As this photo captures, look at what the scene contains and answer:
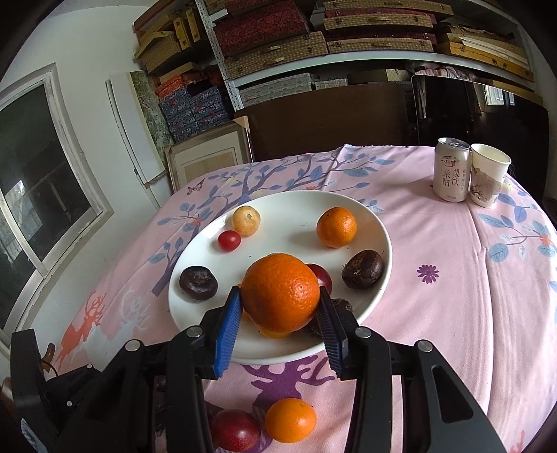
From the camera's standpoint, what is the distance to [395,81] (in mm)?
723

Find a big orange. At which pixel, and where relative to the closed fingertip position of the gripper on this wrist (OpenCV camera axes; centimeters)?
(280, 291), offset (-0.1, -1.2, -3.1)

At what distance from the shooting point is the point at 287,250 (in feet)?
0.88

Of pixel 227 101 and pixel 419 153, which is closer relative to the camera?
pixel 419 153

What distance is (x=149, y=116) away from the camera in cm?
111.1

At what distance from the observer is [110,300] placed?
0.28m

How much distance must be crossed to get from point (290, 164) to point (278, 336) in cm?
39.7

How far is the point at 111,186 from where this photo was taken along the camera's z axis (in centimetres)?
97.3

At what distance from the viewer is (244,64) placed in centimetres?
82.7

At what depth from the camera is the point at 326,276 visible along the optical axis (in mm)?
182

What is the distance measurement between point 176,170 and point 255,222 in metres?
1.26

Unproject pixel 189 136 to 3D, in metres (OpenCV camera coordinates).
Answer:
(-0.633, -0.707, 1.282)

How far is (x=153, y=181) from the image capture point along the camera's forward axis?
4.099 ft

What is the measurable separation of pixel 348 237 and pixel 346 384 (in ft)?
0.49

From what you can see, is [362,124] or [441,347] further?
[362,124]

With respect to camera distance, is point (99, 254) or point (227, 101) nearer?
point (99, 254)

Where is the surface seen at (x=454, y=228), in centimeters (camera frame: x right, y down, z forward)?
(23.0, -1.2, 21.4)

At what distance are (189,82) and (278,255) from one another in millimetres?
1559
